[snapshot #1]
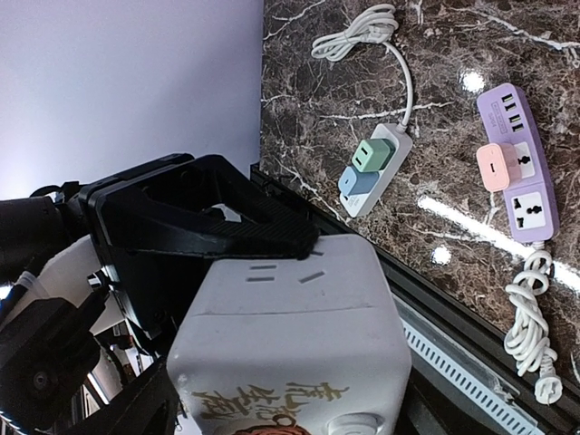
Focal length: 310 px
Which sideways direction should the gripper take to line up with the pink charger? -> right
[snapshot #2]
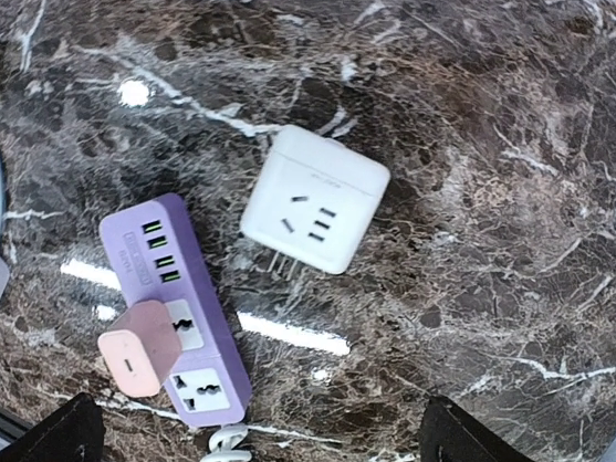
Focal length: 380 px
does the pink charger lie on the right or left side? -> left
